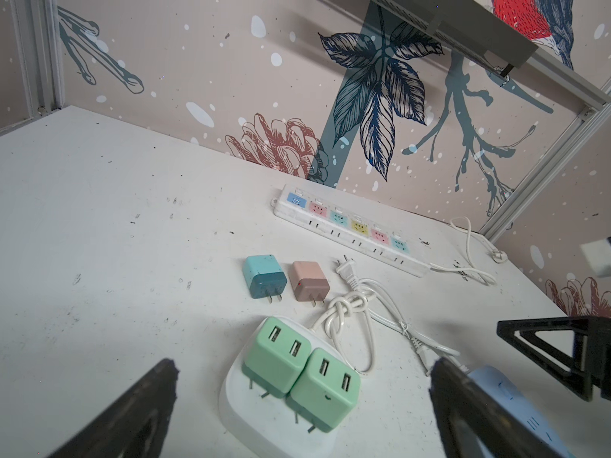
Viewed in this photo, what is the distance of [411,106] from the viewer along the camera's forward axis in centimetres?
63.2

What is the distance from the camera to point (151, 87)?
1.703ft

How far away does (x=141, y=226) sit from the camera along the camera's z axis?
1.056ft

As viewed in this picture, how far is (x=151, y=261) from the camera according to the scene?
0.949 ft

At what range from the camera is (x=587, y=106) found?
67.1cm

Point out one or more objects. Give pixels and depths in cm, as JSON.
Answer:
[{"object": "pink charger", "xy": [309, 279], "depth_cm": 32.6}, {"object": "white socket hub", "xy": [232, 400], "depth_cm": 19.5}, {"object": "teal charger", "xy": [262, 276], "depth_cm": 30.2}]

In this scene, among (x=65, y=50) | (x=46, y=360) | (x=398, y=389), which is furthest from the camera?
(x=65, y=50)

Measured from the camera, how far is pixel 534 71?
0.62 metres

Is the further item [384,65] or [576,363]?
[384,65]

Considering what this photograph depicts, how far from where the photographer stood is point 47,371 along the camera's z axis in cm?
18.6

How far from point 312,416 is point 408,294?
293 millimetres

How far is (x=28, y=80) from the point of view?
17.75 inches

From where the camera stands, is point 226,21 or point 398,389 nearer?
point 398,389

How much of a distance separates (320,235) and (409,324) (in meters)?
0.19

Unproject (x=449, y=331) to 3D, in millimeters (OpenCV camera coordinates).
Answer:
(220, 147, 402)

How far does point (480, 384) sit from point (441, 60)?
607 millimetres

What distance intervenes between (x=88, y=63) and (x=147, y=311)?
51.1 cm

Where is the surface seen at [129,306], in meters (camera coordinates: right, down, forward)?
(-0.168, 0.068, 0.244)
